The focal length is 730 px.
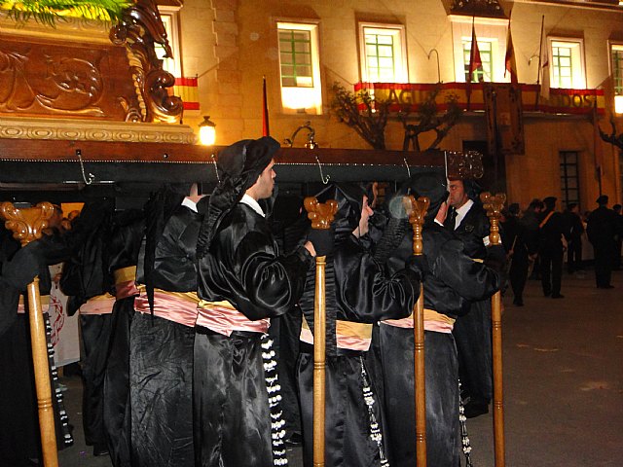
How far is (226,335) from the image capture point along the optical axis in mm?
3600

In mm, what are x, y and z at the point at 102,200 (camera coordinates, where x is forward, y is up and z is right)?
(5348, 238, -1522)

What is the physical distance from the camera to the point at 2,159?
3.33 metres

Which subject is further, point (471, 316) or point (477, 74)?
point (477, 74)

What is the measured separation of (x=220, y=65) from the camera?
1917 cm

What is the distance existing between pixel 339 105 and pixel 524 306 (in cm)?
969

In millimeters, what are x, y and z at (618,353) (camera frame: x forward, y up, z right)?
(7996, -1310, 3347)

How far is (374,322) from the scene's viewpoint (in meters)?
3.78

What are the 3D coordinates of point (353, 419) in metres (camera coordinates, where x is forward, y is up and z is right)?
(3.74, -0.95, 0.22)

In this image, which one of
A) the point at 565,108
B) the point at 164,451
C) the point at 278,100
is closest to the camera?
the point at 164,451

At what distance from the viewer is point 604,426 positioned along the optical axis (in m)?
5.40

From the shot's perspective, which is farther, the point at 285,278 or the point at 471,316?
the point at 471,316

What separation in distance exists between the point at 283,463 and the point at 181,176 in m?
1.54

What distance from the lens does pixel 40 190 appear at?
4.91 meters

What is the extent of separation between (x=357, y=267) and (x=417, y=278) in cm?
34

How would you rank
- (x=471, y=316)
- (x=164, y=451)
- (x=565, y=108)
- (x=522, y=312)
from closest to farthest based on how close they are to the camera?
1. (x=164, y=451)
2. (x=471, y=316)
3. (x=522, y=312)
4. (x=565, y=108)

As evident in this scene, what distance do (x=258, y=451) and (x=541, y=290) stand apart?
12339 mm

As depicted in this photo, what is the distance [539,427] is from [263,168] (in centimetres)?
328

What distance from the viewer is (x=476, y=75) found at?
2300 centimetres

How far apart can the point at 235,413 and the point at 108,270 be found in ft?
6.94

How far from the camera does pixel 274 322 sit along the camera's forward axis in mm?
5094

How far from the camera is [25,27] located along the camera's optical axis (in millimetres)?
3666
